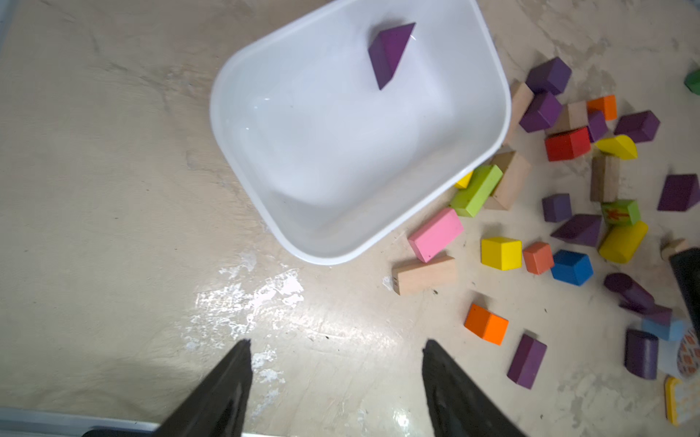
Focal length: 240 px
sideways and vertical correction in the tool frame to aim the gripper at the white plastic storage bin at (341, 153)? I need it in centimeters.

0.3 centimeters right, then 2.5 centimeters up

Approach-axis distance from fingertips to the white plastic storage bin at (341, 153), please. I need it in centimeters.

18.6 centimeters

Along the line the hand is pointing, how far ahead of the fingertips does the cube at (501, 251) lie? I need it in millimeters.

165 millimeters

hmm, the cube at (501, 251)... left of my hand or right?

Right

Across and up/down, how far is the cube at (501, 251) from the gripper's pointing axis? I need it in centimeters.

18.5 centimeters right, then 7.4 centimeters down

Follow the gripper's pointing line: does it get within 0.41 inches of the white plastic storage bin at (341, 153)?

Nope

